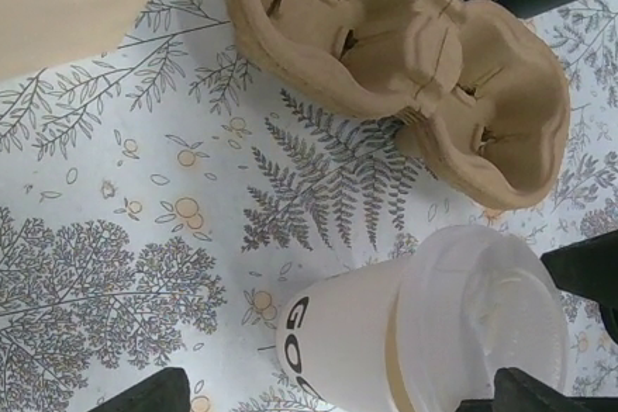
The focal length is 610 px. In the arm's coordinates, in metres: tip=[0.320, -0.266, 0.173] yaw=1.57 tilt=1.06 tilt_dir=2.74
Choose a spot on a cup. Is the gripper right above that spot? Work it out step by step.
Cup: at (400, 332)
Where the gripper would land: (150, 352)
Error right in the image: about 0.053 m
Error up in the image: about 0.009 m
Image right, in the arm's axes = (cos(yaw), sin(yaw)) = (cos(1.57), sin(1.57)) = (0.001, 1.000)
Image up, in the arm's axes = (-sin(yaw), cos(yaw)) = (-1.000, 0.001)
Move = error right * image right + error up * image up = 0.053 * (0.001, 1.000) + 0.009 * (-1.000, 0.001) = (-0.009, 0.053) m
Target = tip + move = (0.320, -0.266) + (-0.009, 0.053) = (0.311, -0.213) m
Distance to move = sqrt((-0.009)^2 + 0.053^2) = 0.054 m
Lined up (within 0.02 m)? 0.054 >= 0.02, so no
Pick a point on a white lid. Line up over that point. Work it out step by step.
White lid: at (479, 317)
Where the gripper would land: (150, 352)
Error right in the image: about 0.084 m
Error up in the image: about 0.015 m
Image right, in the arm's axes = (cos(yaw), sin(yaw)) = (cos(1.57), sin(1.57)) = (0.001, 1.000)
Image up, in the arm's axes = (-sin(yaw), cos(yaw)) = (-1.000, 0.001)
Move = error right * image right + error up * image up = 0.084 * (0.001, 1.000) + 0.015 * (-1.000, 0.001) = (-0.015, 0.084) m
Target = tip + move = (0.320, -0.266) + (-0.015, 0.084) = (0.305, -0.182) m
Distance to move = sqrt((-0.015)^2 + 0.084^2) = 0.085 m
Lined up before moving (within 0.02 m)? 0.085 >= 0.02, so no
